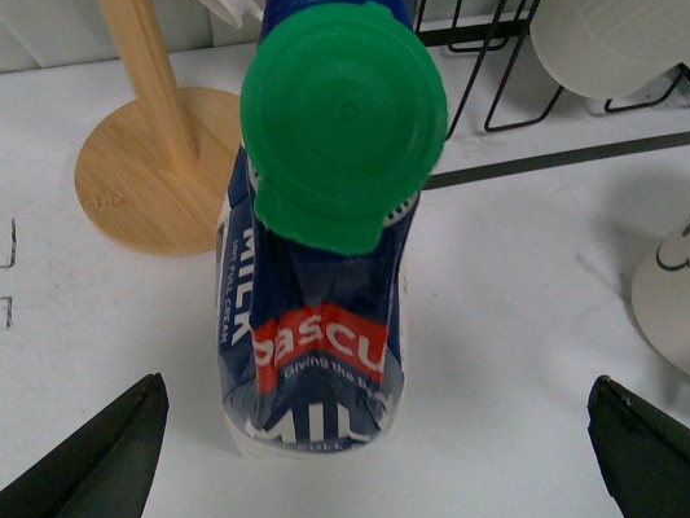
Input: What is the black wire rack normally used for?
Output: It is normally used for holding or drying dishes such as cups.
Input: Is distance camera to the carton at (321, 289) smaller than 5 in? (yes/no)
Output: yes
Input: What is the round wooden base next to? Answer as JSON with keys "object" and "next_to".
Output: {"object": "round wooden base", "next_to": "milk container"}
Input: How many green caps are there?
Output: One green cap
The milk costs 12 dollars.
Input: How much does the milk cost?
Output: The milk costs 12 dollars.
